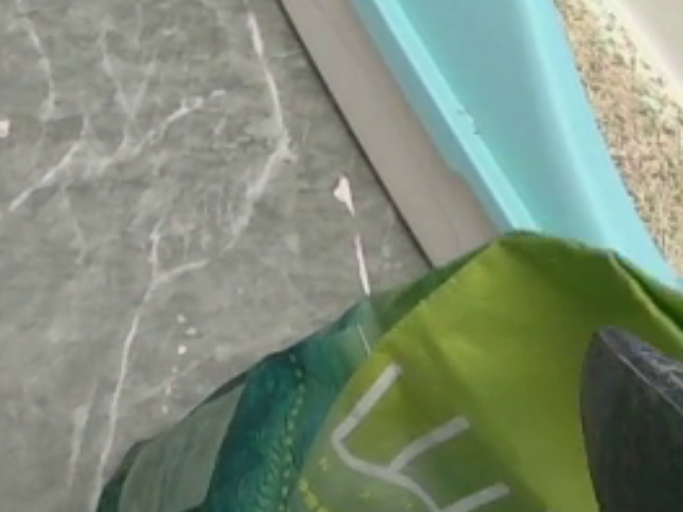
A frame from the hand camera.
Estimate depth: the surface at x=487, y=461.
Approx. 8.5 inches.
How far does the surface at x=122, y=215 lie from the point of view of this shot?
Approx. 18.6 inches.
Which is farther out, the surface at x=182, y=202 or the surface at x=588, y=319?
The surface at x=182, y=202.
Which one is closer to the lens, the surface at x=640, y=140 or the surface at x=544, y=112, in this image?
The surface at x=544, y=112.
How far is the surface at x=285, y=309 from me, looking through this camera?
Approx. 19.1 inches.
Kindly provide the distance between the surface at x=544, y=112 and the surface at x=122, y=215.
Approx. 7.8 inches.
